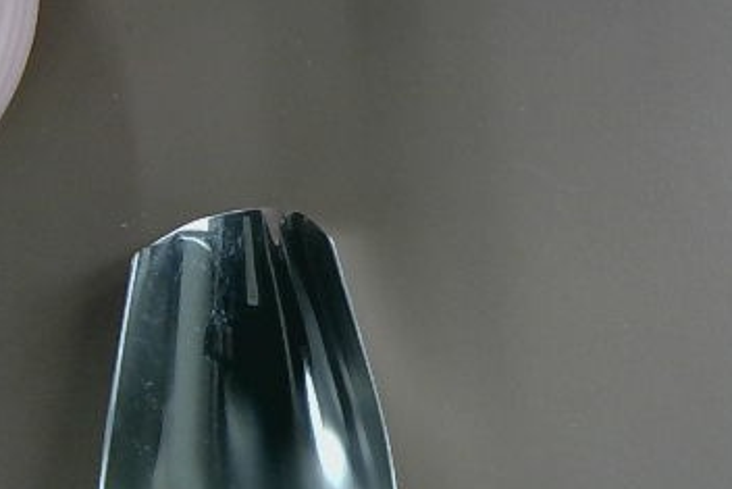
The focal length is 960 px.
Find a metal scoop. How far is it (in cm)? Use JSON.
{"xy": [248, 469], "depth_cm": 31.7}
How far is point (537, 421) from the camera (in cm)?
34.2
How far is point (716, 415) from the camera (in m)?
0.34
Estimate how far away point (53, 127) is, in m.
0.35
